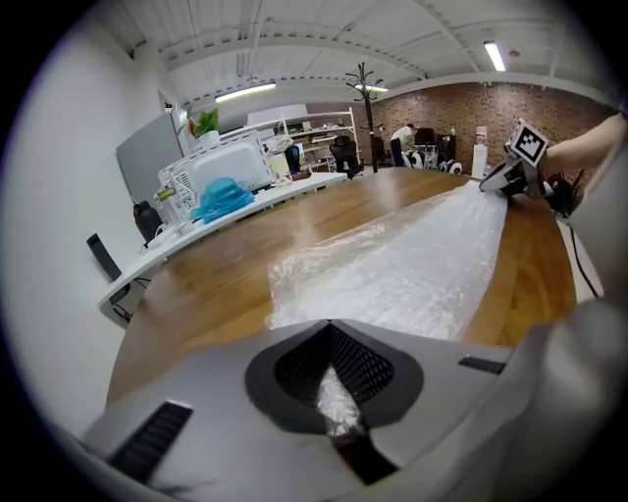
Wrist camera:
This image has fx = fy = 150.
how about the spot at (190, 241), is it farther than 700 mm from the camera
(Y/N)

N

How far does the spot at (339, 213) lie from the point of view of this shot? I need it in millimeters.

Approximately 306 mm.

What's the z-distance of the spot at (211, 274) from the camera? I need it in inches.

Approximately 8.5 in.

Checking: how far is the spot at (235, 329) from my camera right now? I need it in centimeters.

12.8 cm.

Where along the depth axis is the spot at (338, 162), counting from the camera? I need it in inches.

96.1 in, roughly.

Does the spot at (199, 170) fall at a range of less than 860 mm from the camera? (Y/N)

Y

